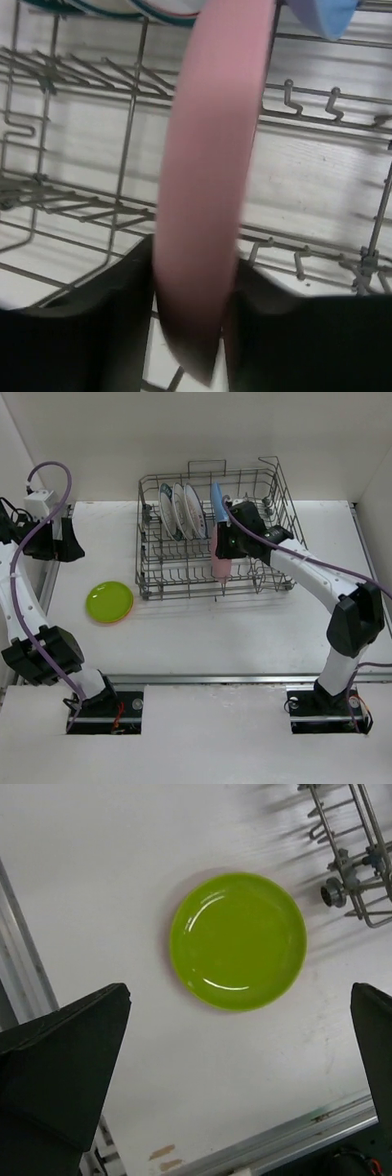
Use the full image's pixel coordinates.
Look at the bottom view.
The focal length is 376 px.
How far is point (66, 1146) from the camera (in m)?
0.102
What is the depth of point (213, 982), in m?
0.424
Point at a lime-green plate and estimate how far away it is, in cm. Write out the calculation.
Position in the image: (237, 941)
Edge pixels: (169, 941), (307, 941)
Size in the image = 307 - 169 = 138 px
Physical size ~ 15.6 cm
Depth = focal length * physical size / size in the image = 376 * 15.6 / 138 = 42.5 cm
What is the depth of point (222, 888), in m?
0.416
